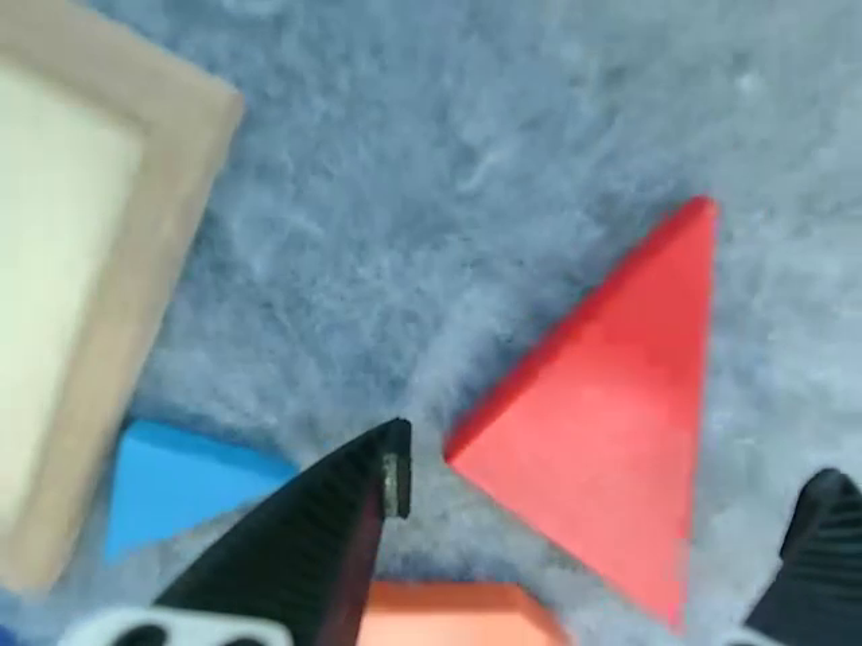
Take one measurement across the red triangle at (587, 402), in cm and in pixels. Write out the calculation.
Actual span ≈ 3.8 cm
Edges: (490, 394), (698, 413)
Span in the image = √((698 − 490)² + (413 − 394)²) = 209 px
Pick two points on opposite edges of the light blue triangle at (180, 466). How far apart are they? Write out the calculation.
Actual span ≈ 2.2 cm
Edges: (162, 424), (204, 521)
Span in the image = √((204 − 162)² + (521 − 424)²) = 106 px
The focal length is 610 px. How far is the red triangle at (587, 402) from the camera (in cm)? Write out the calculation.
Depth = focal length × actual span / span in the image = 610 × 3.8 / 209 = 11.1 cm
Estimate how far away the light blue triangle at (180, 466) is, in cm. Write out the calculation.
Depth = focal length × actual span / span in the image = 610 × 2.2 / 106 = 12.7 cm
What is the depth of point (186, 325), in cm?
11.7
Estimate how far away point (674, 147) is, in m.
0.103
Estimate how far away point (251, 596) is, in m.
0.078
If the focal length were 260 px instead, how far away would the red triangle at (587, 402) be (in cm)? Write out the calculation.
Depth = focal length × actual span / span in the image = 260 × 3.8 / 209 = 4.7 cm
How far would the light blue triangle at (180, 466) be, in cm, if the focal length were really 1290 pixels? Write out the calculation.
Depth = focal length × actual span / span in the image = 1290 × 2.2 / 106 = 26.8 cm
